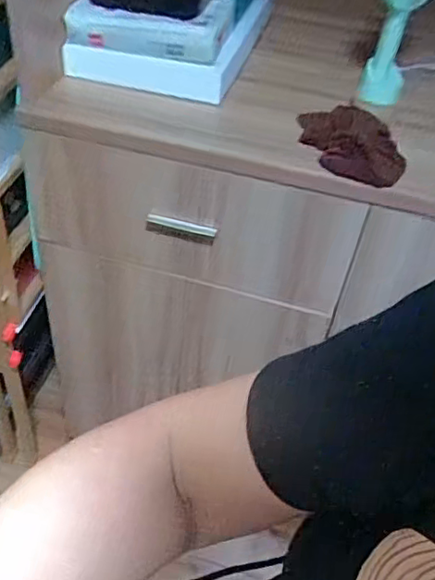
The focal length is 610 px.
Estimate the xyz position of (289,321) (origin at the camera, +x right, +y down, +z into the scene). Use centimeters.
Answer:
(10.7, 4.9, 93.3)

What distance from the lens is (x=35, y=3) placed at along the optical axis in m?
0.805

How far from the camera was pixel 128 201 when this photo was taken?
878 millimetres

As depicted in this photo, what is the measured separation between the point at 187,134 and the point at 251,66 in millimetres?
290

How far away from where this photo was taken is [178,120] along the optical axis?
858 mm

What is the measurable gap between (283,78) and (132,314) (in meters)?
0.431

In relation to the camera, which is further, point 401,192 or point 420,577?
point 401,192

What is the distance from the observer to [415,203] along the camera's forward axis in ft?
2.590

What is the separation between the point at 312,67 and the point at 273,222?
0.281 meters

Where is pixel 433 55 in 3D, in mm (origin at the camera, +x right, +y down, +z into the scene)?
(326, -353, 1007)

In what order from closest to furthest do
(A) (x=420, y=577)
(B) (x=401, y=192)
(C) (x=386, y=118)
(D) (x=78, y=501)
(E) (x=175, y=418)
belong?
(A) (x=420, y=577) → (D) (x=78, y=501) → (E) (x=175, y=418) → (B) (x=401, y=192) → (C) (x=386, y=118)

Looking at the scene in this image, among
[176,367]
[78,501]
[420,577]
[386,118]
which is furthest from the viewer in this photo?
[176,367]

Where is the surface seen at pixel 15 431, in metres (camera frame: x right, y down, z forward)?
(-0.465, 0.325, 1.353)

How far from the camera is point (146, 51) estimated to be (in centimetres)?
87.8

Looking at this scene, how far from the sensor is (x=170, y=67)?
88.7cm

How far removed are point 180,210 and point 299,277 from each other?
19.6 centimetres

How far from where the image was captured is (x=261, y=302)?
0.940 meters

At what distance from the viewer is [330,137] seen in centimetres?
85.4

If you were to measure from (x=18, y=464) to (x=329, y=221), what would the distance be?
101.9 centimetres

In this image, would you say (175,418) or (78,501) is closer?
(78,501)

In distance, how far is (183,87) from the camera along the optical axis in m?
0.893

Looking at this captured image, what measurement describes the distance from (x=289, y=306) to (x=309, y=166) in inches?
8.69

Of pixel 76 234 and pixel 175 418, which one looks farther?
pixel 76 234
